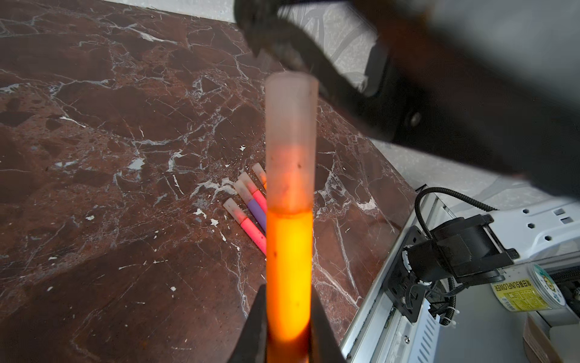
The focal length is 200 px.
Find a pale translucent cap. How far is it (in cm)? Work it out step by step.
Pixel: (230, 206)
Endpoints: (226, 200), (243, 220)
Apparent span = √((243 − 226)² + (220 − 200)²) = 26 px
Physical span ≈ 3.5 cm
Depth = focal length × physical span ÷ apparent span = 200 × 3.5 ÷ 26 = 26.9 cm
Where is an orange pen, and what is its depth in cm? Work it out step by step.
Pixel: (291, 313)
Endpoints: (266, 217), (312, 217)
Apparent span = 312 − 266 = 46 px
Physical span ≈ 1.4 cm
Depth = focal length × physical span ÷ apparent span = 200 × 1.4 ÷ 46 = 6.1 cm
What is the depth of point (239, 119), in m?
0.404
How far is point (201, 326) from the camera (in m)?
0.213
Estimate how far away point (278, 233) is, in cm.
6.1
